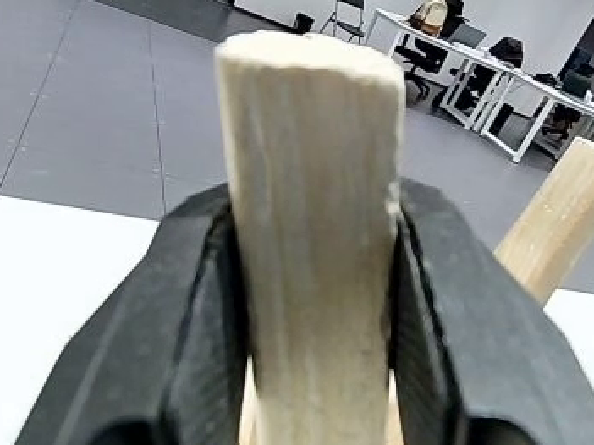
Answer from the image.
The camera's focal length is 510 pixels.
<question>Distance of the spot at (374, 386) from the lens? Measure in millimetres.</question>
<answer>85</answer>
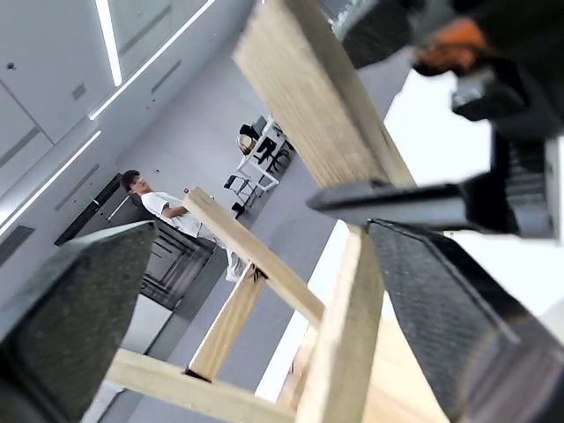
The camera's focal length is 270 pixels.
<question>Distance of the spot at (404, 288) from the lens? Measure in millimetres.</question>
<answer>73</answer>
